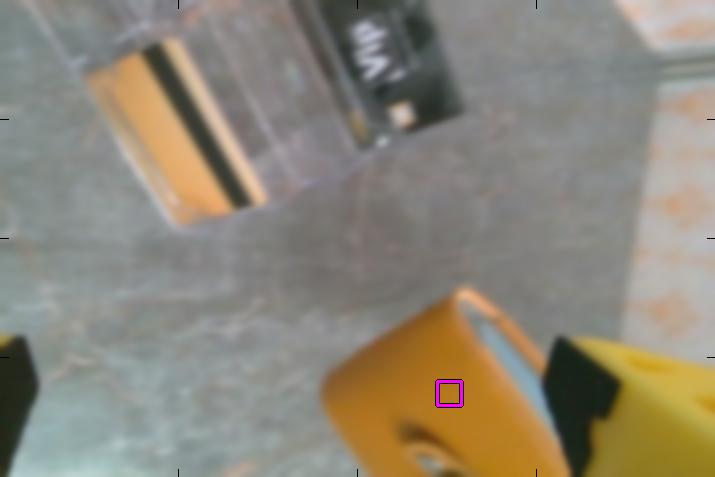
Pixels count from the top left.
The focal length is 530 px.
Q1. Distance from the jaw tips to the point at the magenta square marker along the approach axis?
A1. approx. 0.066 m

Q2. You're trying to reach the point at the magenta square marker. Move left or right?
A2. right

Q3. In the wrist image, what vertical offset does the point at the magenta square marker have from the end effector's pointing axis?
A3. 0.084 m down

